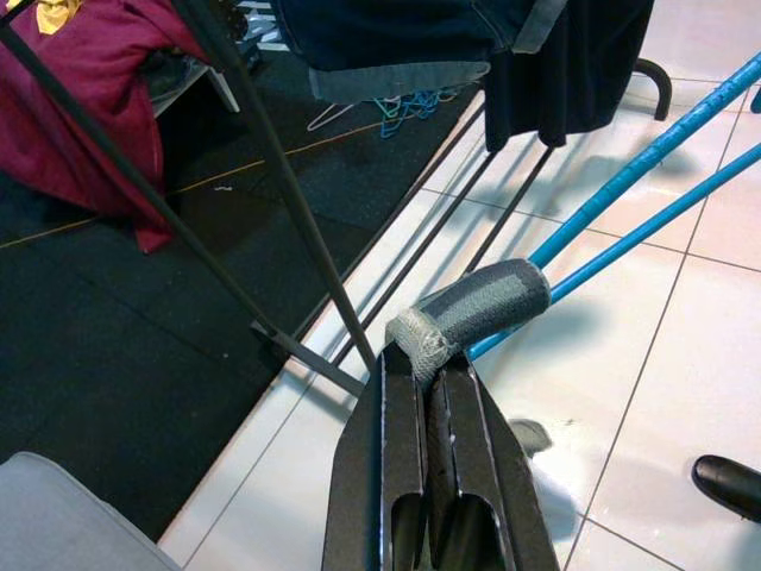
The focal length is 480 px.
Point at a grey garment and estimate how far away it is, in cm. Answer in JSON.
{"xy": [347, 86], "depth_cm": 53.2}
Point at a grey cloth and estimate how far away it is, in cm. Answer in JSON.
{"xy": [501, 296], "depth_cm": 8.7}
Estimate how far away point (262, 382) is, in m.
1.01
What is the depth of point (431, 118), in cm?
134.2
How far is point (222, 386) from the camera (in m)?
1.02
